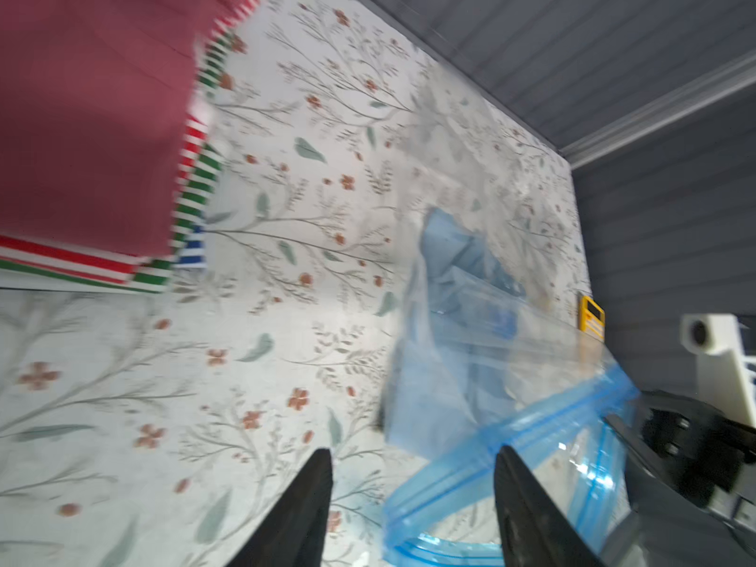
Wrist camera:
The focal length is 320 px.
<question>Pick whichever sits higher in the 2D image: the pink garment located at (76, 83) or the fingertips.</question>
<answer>the pink garment located at (76, 83)</answer>
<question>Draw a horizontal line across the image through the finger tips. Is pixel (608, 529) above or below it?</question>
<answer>below</answer>
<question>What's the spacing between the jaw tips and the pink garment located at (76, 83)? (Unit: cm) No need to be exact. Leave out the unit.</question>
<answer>24</answer>
